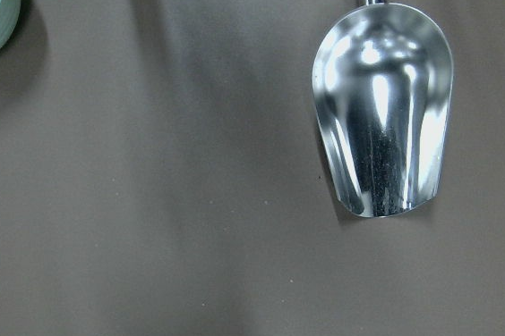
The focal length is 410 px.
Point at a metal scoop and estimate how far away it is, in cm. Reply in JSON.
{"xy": [382, 79], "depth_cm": 28.9}
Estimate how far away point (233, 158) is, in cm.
32.9
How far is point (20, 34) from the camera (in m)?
0.358
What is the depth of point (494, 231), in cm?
30.4
